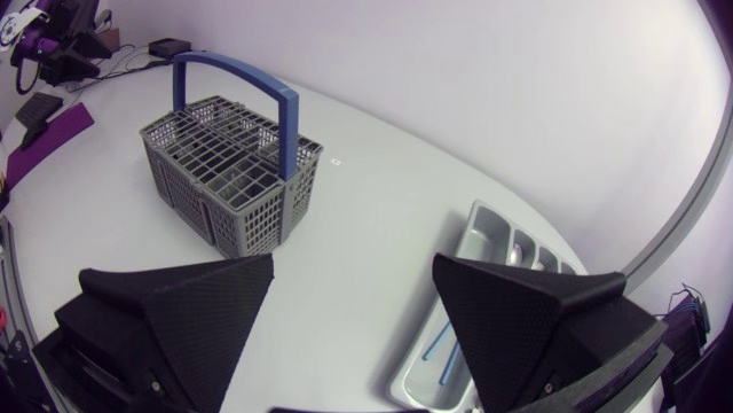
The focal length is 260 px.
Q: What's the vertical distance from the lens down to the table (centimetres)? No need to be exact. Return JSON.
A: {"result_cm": 30}
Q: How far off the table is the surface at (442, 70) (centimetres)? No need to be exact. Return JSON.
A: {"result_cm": 19}
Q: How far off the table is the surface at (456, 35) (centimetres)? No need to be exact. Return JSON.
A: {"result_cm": 29}
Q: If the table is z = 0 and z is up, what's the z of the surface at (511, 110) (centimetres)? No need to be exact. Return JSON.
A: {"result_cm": 19}
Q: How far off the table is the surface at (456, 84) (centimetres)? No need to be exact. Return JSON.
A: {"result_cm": 18}
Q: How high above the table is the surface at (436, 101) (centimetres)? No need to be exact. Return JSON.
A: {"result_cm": 11}
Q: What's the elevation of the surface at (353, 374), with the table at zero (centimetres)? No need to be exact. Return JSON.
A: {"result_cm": 0}
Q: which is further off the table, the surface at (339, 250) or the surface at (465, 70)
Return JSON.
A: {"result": "surface at (465, 70)"}
